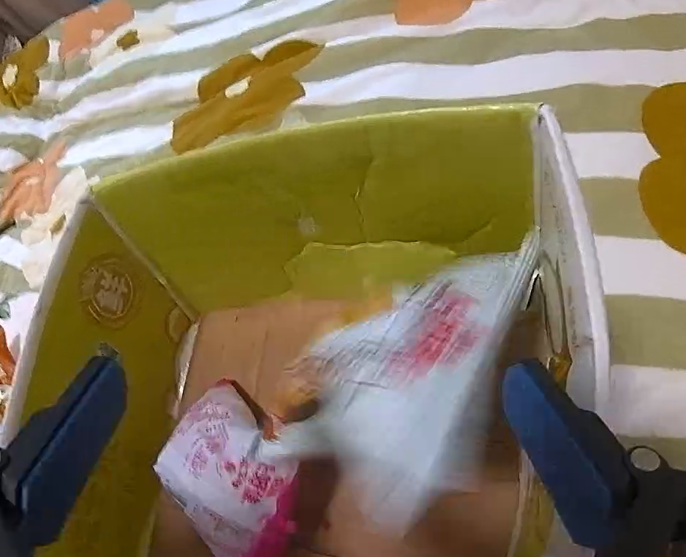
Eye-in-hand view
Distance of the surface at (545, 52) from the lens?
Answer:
47.8 centimetres
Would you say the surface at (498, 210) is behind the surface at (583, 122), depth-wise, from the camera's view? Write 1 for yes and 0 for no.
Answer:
0
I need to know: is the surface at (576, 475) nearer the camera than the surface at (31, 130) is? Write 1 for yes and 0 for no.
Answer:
1
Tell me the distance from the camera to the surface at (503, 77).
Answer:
48.4 centimetres
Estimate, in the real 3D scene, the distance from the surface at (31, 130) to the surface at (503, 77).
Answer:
104.9 centimetres
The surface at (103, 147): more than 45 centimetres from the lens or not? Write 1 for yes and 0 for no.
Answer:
1
